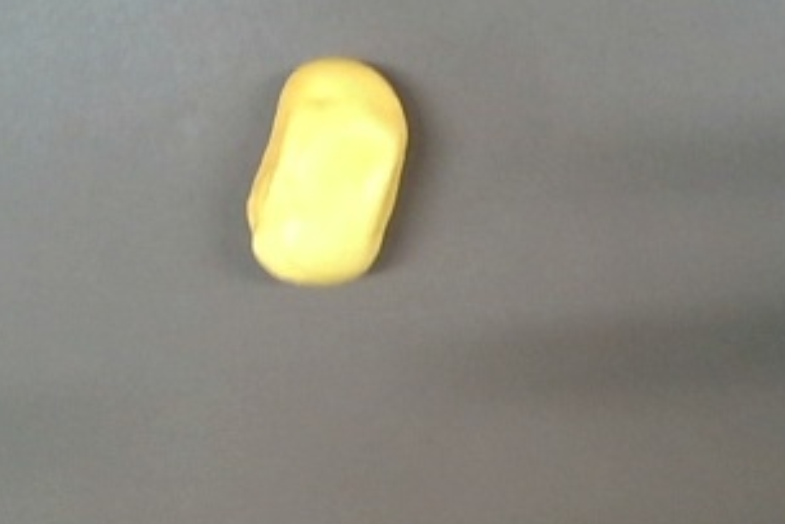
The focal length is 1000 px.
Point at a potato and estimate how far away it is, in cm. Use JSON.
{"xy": [327, 175], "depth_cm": 39.0}
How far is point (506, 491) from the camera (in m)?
0.458
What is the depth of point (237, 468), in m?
0.458
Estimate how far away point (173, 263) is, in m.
0.441
